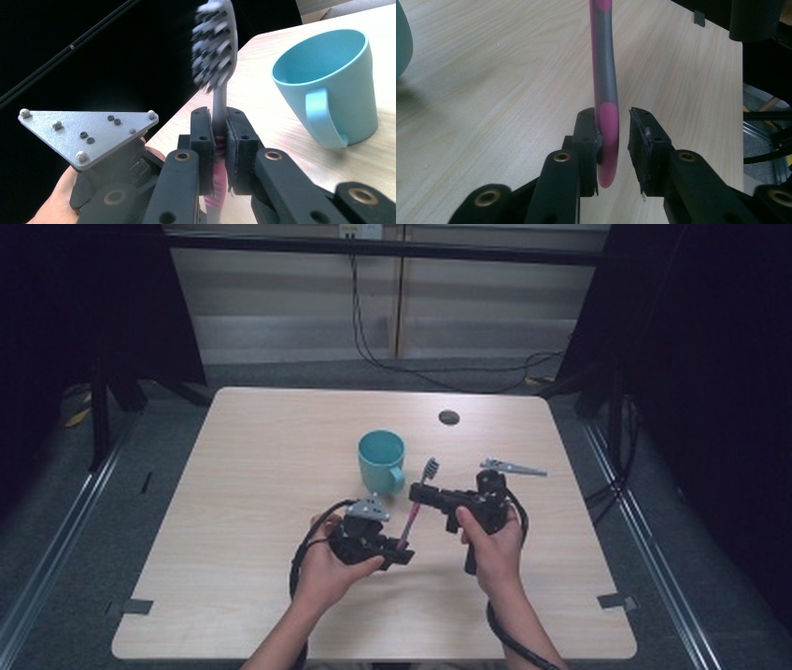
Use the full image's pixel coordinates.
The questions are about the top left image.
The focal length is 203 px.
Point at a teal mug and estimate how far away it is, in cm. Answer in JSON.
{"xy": [329, 84], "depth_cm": 16.8}
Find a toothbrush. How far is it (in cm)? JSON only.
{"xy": [215, 56], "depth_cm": 7.9}
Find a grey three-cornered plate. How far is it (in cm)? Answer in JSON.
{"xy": [88, 130], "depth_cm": 13.8}
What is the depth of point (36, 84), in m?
0.961
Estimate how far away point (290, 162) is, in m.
0.068
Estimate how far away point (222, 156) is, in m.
0.097
